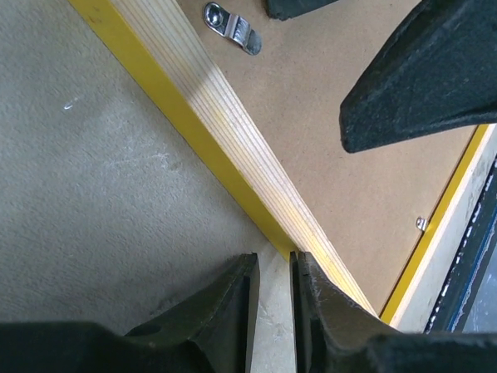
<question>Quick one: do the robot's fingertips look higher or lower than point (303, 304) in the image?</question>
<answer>higher</answer>
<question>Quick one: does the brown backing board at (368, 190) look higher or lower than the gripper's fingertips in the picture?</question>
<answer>higher</answer>
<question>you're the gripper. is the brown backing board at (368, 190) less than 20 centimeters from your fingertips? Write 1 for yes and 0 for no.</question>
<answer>1</answer>
